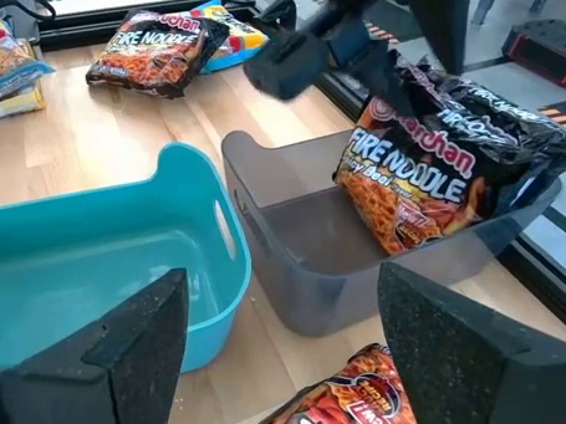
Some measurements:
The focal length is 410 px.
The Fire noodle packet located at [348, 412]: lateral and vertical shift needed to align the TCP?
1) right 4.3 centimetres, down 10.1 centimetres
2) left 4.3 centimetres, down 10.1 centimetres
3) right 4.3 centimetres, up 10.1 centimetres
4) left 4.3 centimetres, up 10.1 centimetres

1) right 4.3 centimetres, down 10.1 centimetres

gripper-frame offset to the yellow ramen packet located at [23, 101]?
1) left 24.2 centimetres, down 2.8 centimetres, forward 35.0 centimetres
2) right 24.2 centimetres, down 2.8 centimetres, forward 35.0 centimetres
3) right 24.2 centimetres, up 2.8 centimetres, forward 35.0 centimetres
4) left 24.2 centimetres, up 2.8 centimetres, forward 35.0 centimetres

4) left 24.2 centimetres, up 2.8 centimetres, forward 35.0 centimetres

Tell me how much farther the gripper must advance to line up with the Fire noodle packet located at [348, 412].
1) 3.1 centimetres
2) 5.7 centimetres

2) 5.7 centimetres

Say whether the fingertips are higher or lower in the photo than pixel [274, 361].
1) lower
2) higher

2) higher

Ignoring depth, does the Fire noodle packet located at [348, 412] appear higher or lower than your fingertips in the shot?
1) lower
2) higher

1) lower

